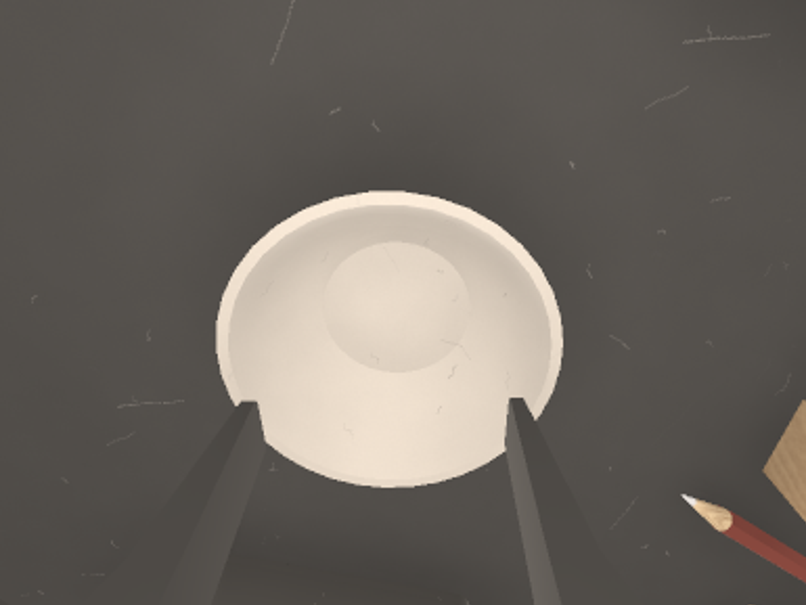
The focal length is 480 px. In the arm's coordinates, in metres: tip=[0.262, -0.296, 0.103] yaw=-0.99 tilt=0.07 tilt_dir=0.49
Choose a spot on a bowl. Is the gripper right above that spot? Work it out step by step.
Bowl: at (388, 338)
Where the gripper would land: (392, 347)
Gap right in the image ≈ -0.001 m
Gap up in the image ≈ 0.003 m
Image right, in the arm's axes = (cos(yaw), sin(yaw)) = (cos(-0.99), sin(-0.99)) = (0.549, -0.836)
Image up, in the arm's axes = (-sin(yaw), cos(yaw)) = (0.836, 0.549)
Move = gap right × image right + gap up × image up = -0.001 × (0.549, -0.836) + 0.003 × (0.836, 0.549) = (0.002, 0.002) m
Target = tip + move = (0.262, -0.296) + (0.002, 0.002) = (0.264, -0.294) m
Distance to move = √(0.002² + 0.002²) = 0.003 m
Lined up (within 0.02 m)? 0.003 < 0.02, so yes
